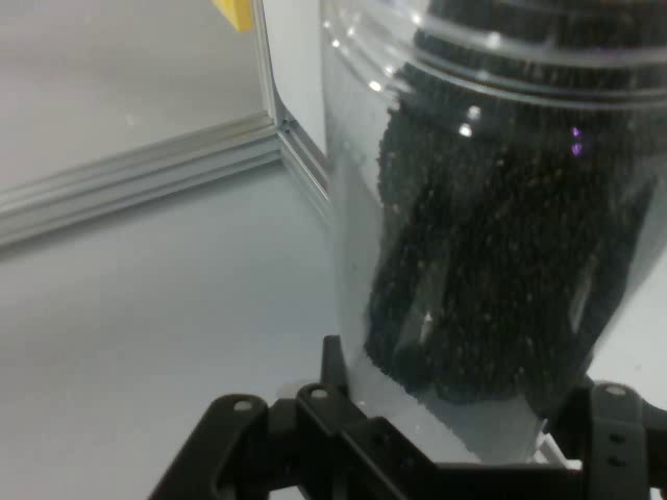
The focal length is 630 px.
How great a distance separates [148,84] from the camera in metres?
1.188

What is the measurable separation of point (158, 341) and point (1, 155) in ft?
1.660

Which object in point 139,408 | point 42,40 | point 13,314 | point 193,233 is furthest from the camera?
point 42,40

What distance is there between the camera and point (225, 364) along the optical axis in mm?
743

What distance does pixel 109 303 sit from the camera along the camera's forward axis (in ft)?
2.692

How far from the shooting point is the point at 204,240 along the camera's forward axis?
902 millimetres

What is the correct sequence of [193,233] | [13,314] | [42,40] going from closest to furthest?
[13,314]
[193,233]
[42,40]

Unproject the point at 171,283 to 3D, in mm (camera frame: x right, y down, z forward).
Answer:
(-217, 46, 841)

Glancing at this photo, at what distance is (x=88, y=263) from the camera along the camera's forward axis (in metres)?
0.875

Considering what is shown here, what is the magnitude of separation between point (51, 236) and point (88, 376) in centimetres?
26.9

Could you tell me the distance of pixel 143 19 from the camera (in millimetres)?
1320

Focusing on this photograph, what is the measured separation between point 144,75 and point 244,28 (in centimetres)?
36.7

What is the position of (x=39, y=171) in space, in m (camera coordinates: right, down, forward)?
(-0.480, -0.127, 1.036)

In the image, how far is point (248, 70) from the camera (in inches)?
48.64

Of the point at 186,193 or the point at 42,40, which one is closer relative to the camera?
the point at 186,193

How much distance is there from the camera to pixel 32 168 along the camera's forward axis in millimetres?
1038

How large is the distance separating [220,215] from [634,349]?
2.303ft

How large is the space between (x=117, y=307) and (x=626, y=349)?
64.7 centimetres

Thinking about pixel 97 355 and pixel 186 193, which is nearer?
pixel 97 355

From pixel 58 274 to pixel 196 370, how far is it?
26.6 cm

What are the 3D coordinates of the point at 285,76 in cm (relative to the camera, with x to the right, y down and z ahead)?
(-5.8, -20.4, 74.3)

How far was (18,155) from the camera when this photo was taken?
104.9 centimetres

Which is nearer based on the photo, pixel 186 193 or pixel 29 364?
pixel 29 364
